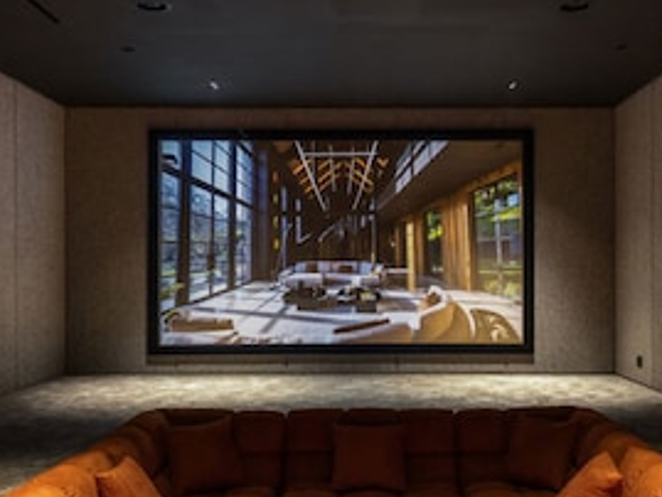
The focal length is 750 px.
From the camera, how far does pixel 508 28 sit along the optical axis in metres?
6.32

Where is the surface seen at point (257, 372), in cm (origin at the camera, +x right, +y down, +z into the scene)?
(-88, 149, 892)

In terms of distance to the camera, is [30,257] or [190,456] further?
[30,257]

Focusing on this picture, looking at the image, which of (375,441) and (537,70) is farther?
(537,70)

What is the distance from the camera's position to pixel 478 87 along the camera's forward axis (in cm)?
823

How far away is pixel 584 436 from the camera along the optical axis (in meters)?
3.17

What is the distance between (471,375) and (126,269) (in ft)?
14.2

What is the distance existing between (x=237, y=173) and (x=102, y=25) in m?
3.31

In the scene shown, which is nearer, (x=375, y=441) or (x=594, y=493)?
(x=594, y=493)

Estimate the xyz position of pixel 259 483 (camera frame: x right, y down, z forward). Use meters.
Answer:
(-0.32, 1.05, 3.31)

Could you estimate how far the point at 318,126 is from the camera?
919 cm

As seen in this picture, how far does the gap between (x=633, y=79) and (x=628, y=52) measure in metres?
1.06

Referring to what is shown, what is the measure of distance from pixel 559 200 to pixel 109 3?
5.71m

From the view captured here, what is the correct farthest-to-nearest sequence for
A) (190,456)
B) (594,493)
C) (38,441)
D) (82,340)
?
(82,340), (38,441), (190,456), (594,493)

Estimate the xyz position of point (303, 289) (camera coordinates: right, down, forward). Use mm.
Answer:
(-337, 518, 9369)

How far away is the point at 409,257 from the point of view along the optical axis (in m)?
9.47

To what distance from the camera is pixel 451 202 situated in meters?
9.50

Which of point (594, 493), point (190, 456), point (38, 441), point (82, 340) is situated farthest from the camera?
point (82, 340)

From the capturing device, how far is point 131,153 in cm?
923

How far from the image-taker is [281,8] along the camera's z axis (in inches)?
230

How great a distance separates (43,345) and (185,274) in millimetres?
1863

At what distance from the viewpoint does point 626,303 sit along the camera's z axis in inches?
342

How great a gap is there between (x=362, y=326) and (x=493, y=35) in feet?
13.2
